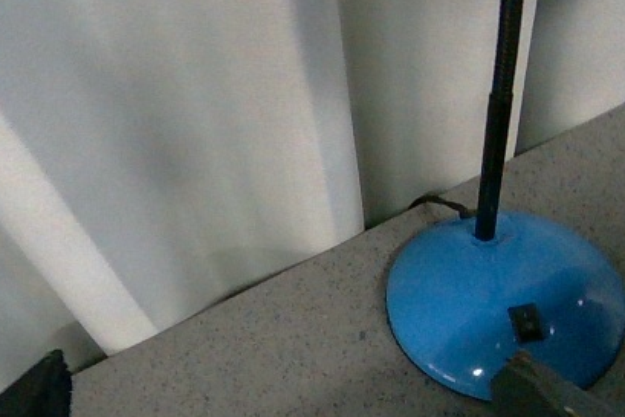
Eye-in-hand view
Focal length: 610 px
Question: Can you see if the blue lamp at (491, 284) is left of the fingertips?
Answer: no

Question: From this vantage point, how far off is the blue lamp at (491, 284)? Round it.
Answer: Looking through the camera, the blue lamp at (491, 284) is about 37 cm away.

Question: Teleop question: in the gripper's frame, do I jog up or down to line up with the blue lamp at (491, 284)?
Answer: For pointing at the blue lamp at (491, 284), the required vertical shift in the gripper's frame is down.

